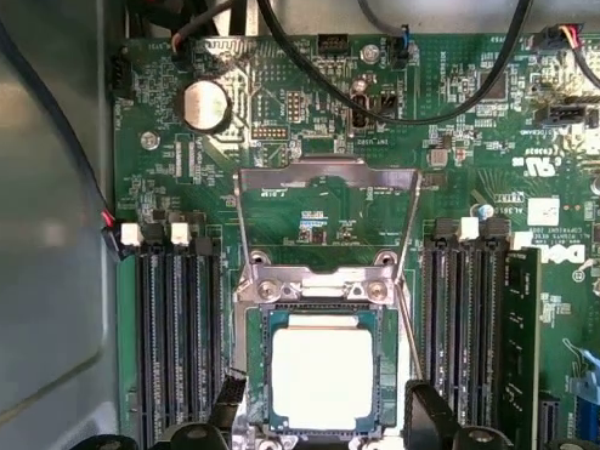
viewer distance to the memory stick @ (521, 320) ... 0.19m
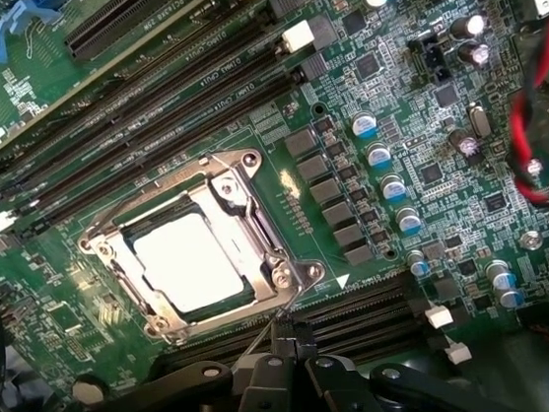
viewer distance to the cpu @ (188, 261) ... 0.17m
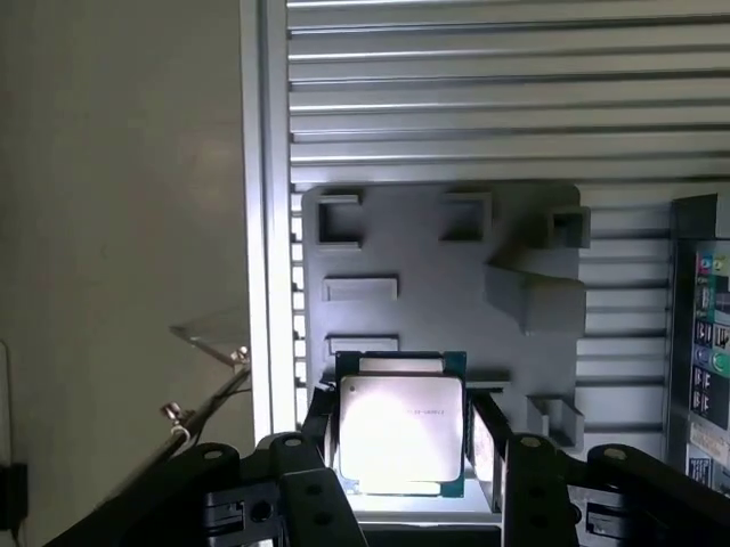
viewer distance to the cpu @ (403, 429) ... 0.14m
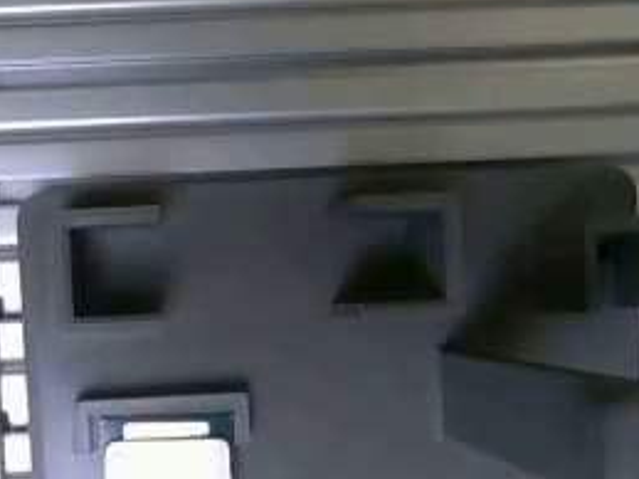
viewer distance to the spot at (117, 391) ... 0.32m
